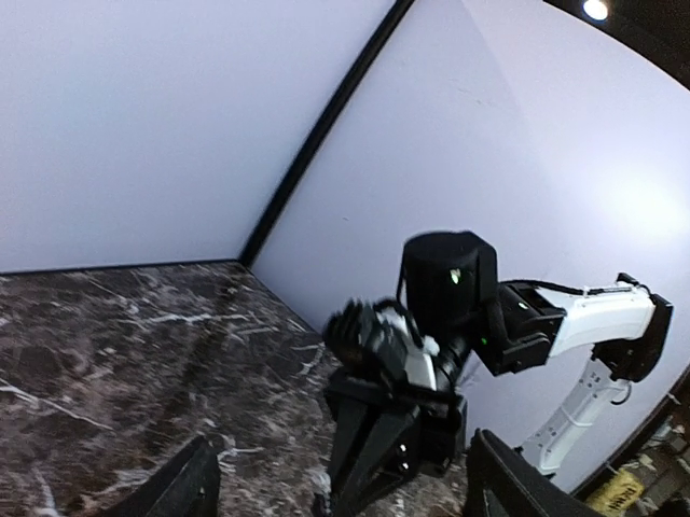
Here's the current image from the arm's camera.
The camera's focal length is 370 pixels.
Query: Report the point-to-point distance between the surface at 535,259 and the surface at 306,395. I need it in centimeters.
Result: roughly 52 cm
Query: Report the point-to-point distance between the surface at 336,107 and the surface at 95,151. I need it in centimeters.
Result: roughly 57 cm
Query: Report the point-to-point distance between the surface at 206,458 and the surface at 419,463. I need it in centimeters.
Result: roughly 19 cm
